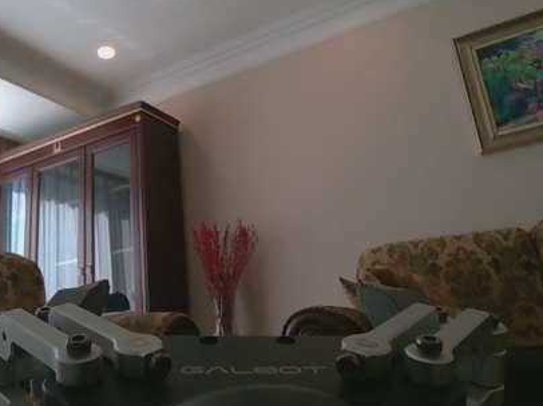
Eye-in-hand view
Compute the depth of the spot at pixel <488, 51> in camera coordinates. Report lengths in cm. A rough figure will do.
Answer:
276 cm.
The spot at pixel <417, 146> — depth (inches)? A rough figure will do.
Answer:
112 in.
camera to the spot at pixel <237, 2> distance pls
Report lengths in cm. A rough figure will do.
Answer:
309 cm.
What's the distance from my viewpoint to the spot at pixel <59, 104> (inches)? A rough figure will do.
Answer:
141 in.
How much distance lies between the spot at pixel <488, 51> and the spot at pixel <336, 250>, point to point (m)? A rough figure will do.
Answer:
1.29 m.
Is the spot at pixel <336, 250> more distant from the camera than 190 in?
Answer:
Nope.
